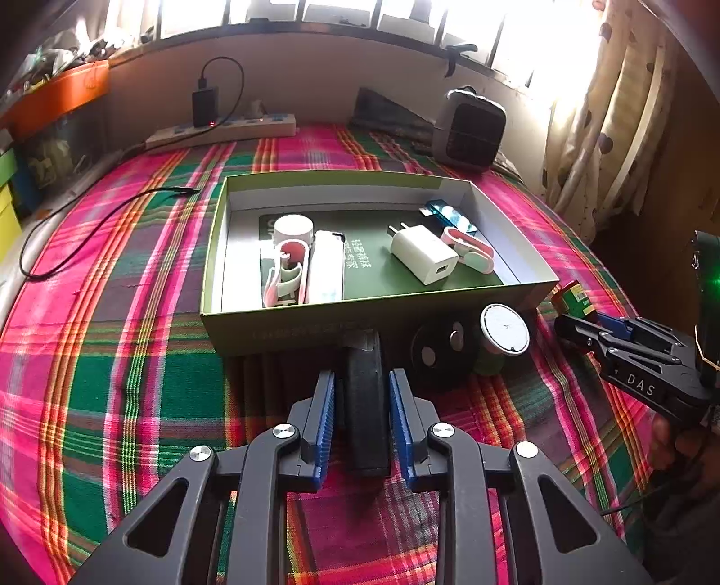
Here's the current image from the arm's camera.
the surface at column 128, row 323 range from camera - 13.2 cm
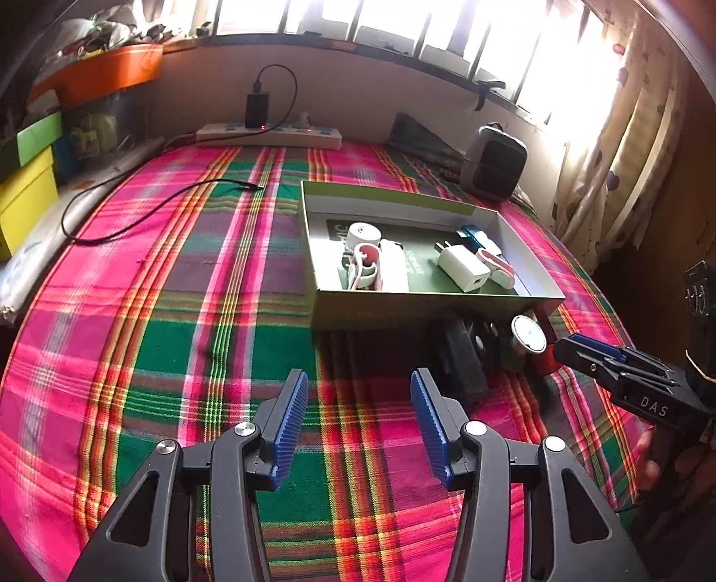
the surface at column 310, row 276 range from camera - 16.7 cm
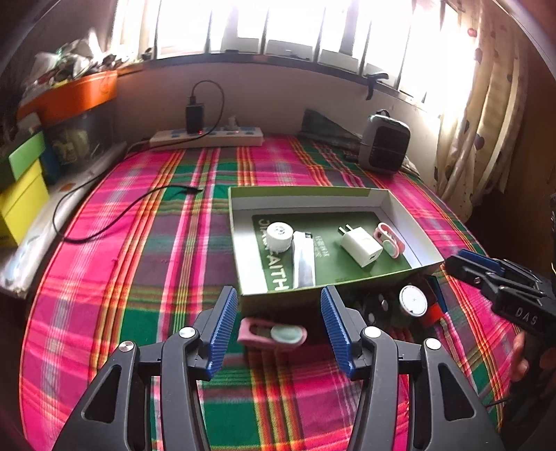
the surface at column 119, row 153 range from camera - 38.8 cm
